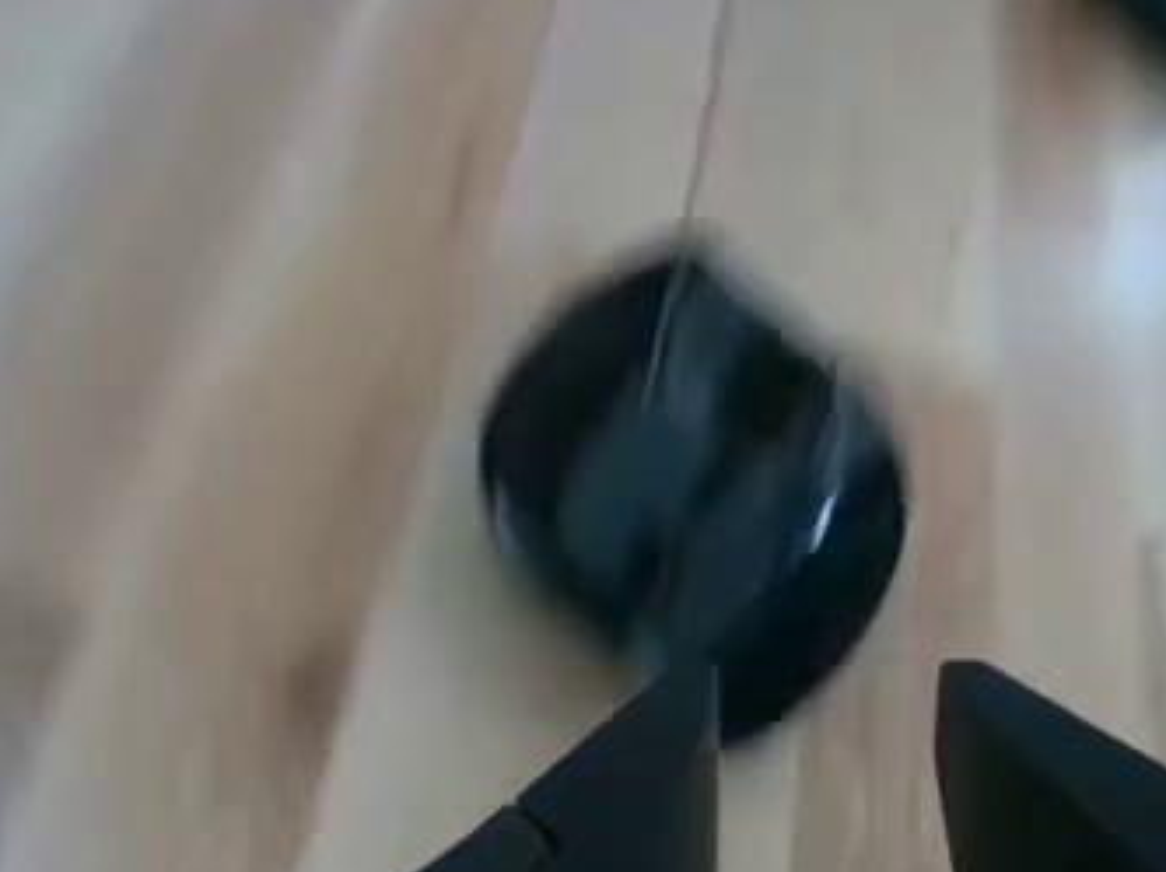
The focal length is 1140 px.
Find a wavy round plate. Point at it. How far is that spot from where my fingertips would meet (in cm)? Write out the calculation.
Where the fingertips would meet: pixel (837, 721), depth ≈ 11.0 cm
Wavy round plate: pixel (695, 495), depth ≈ 20.4 cm
Ahead = object depth − fingertip depth = 20.4 − 11.0 = 9.4 cm
Right of the fingertips ≈ -1.7 cm
Down from the fingertips ≈ -2.4 cm
Straight-line distance = √(ahead² + right² + down²) = √(9.4² + (-1.7)² + (-2.4)²) = 9.8 cm
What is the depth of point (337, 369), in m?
0.223
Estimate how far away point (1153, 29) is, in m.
0.391
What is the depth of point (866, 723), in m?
0.238
